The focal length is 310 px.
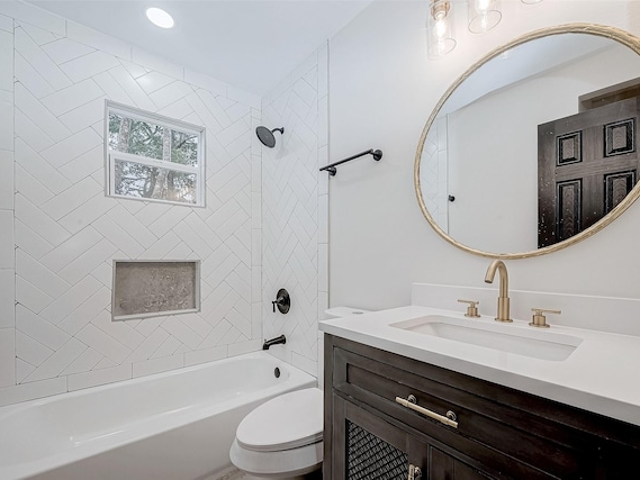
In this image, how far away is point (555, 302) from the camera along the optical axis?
3.27 feet

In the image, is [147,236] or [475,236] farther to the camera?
[147,236]

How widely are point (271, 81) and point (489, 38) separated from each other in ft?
5.74

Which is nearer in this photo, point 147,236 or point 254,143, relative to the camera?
point 147,236

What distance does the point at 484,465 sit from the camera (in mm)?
658

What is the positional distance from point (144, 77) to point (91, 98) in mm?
378

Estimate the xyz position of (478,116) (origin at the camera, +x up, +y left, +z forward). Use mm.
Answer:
(495, -635, 1227)

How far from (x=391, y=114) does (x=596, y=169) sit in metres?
0.91

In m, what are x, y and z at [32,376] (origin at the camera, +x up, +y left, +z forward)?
(-0.76, 1.62, 1.80)

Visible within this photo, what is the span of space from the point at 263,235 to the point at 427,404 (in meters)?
2.12

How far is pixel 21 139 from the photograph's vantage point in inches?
70.6

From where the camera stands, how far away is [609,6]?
92 centimetres

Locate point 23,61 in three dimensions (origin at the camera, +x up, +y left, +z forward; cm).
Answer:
(101, 167, 181)

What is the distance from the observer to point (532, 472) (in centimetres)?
59

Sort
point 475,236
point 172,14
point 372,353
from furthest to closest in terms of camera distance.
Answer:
point 172,14
point 475,236
point 372,353

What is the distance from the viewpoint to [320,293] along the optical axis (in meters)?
2.04

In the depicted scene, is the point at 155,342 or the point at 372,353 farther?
the point at 155,342

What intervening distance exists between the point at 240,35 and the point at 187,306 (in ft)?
6.24

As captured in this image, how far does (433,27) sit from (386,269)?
3.59ft

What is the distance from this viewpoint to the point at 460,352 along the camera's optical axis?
0.73 metres

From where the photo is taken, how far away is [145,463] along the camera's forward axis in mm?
1469

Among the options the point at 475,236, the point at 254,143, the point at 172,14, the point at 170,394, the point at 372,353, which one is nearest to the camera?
the point at 372,353

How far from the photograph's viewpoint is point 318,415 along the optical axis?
1510mm
